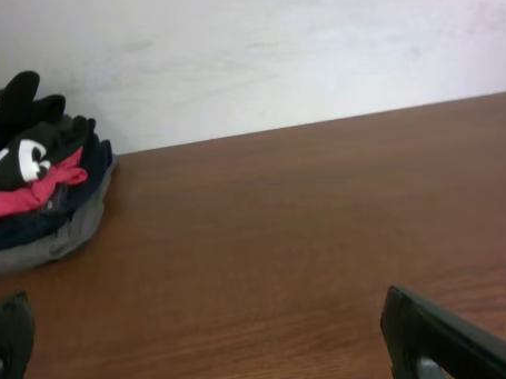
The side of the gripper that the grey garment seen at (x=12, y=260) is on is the left.
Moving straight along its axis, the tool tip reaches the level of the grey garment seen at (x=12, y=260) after 0.23 m.
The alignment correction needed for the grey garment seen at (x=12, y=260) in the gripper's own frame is 0.21 m left and 0.17 m down.
